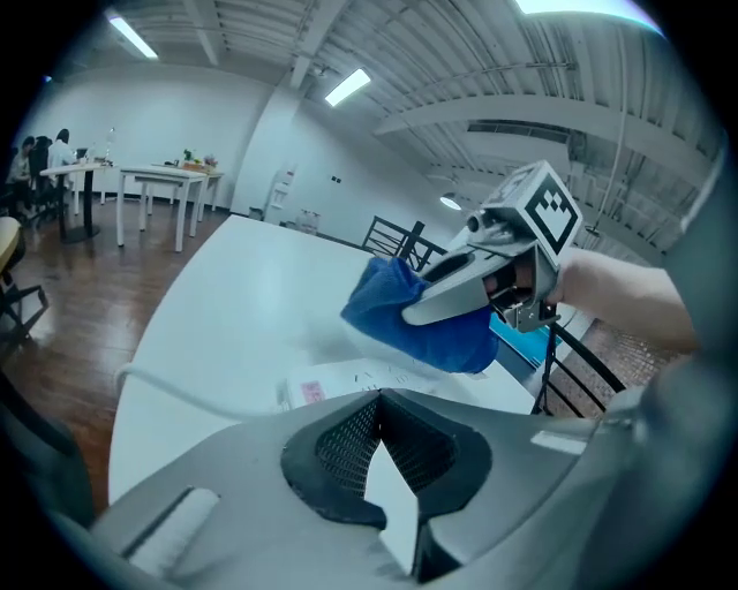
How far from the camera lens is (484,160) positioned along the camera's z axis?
220.9 cm

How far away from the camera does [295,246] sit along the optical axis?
0.435m

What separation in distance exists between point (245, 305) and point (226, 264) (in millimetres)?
109

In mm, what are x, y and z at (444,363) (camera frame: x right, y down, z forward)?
(75, 68, 165)

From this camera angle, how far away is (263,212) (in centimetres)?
272.2

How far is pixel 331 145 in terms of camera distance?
8.483ft

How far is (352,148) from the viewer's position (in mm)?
2752

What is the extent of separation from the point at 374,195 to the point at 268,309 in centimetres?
397.9

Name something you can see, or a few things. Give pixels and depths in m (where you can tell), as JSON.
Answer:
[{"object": "cloth", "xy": [434, 345], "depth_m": 0.160}, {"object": "strip", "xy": [347, 379]}]

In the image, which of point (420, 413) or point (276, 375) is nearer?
point (420, 413)

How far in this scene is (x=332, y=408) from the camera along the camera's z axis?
0.077 meters

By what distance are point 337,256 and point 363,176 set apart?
355.6cm

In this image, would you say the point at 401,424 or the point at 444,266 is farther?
the point at 444,266

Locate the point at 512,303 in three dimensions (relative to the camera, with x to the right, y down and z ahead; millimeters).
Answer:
(130, 6, 135)

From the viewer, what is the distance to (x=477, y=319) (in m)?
0.149

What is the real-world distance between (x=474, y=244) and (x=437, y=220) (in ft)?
16.369

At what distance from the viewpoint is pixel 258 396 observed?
11.0 cm

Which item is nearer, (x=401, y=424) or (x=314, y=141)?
(x=401, y=424)
